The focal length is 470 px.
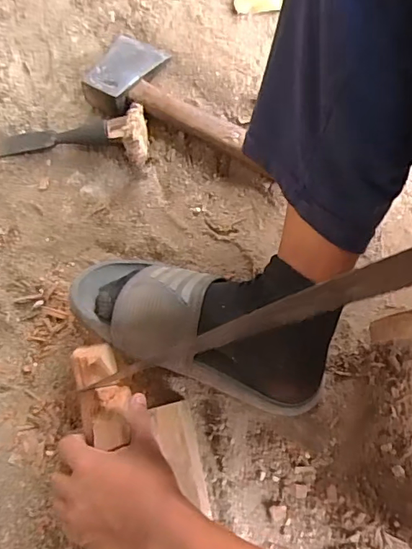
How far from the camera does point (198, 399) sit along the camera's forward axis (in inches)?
19.72

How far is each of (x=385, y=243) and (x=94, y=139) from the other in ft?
1.195

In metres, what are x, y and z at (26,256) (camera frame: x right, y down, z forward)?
(-0.208, -0.021, 0.548)

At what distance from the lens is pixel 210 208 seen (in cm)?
54.6

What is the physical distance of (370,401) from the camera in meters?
0.489

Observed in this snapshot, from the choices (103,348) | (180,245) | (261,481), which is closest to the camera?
(103,348)

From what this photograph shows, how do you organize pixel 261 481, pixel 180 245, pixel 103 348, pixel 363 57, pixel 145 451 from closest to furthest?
pixel 363 57 < pixel 145 451 < pixel 103 348 < pixel 261 481 < pixel 180 245

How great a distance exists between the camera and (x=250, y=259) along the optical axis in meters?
0.529

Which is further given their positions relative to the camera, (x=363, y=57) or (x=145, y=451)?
(x=145, y=451)

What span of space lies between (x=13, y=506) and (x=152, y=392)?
18.3 cm

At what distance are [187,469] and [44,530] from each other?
0.573ft

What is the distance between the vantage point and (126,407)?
43.3 cm

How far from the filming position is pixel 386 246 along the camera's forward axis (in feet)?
1.718

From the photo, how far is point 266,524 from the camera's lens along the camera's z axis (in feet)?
1.582

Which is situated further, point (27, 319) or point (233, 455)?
point (27, 319)

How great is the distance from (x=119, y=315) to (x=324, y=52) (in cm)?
27.6

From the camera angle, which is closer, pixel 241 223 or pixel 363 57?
pixel 363 57

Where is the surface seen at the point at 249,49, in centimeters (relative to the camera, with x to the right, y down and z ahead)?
(5.3, -27.7, 57.8)

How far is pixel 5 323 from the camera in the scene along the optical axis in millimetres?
525

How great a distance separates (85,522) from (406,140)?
377mm

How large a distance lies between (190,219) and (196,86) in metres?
0.171

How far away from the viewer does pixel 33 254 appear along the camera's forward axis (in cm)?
55.0

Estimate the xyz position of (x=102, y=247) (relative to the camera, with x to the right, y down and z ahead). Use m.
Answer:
(-0.121, -0.032, 0.549)
